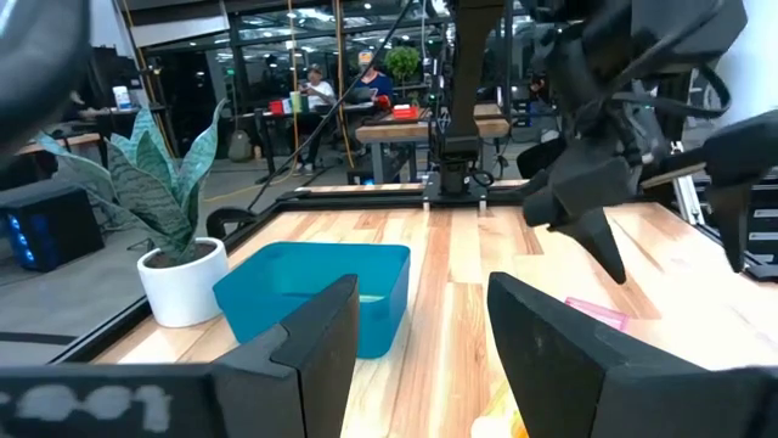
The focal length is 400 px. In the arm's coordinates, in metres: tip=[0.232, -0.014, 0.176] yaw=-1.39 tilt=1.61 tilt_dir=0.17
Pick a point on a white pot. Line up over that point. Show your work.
White pot: at (179, 286)
Where the gripper would land: below the picture
Gap right in the picture ≈ -0.255 m
Gap up in the picture ≈ 0.296 m
Picture right, in the arm's axes = (cos(yaw), sin(yaw)) = (cos(-1.39), sin(-1.39)) = (0.180, -0.984)
Picture up, in the arm's axes = (-sin(yaw), cos(yaw)) = (0.984, 0.180)
Move = gap right × picture right + gap up × picture up = -0.255 × (0.180, -0.984) + 0.296 × (0.984, 0.180) = (0.245, 0.304) m
Target = tip + move = (0.232, -0.014) + (0.245, 0.304) = (0.477, 0.290) m
Length of the move = √(0.245² + 0.304²) = 0.390 m
Already lined up (within 0.02 m)? 0.390 ≥ 0.02, so no
